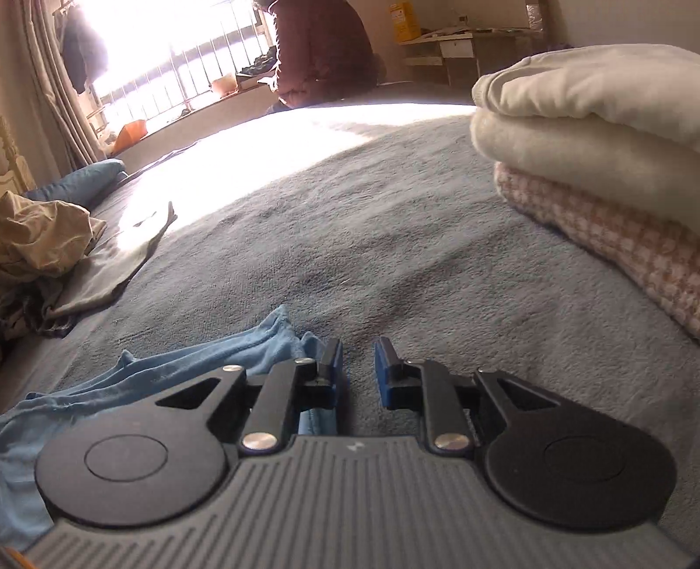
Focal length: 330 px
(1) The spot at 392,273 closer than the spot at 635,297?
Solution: Nope.
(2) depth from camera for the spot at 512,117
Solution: 20.1 centimetres.
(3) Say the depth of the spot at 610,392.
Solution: 12.4 centimetres.
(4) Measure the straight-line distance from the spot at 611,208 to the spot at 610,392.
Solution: 11.9 centimetres.
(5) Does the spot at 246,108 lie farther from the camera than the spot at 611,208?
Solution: Yep.
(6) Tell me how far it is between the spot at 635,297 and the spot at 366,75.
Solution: 134.2 centimetres.
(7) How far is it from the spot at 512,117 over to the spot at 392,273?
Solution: 15.1 centimetres.
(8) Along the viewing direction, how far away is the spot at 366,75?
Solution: 120.2 centimetres.
